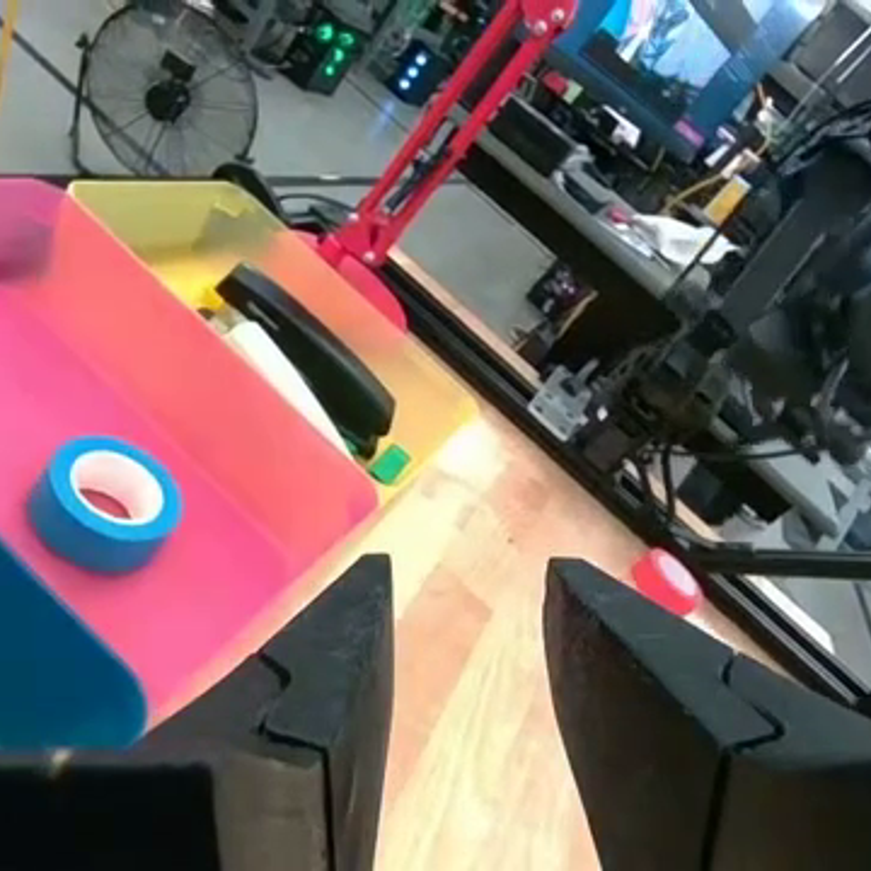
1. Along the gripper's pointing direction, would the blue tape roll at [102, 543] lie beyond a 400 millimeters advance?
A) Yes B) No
B
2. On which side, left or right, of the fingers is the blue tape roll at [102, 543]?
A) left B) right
A
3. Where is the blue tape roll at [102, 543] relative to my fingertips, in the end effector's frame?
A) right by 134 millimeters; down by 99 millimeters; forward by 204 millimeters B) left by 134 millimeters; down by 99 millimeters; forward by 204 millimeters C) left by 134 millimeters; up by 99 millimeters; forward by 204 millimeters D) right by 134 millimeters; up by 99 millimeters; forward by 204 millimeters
B
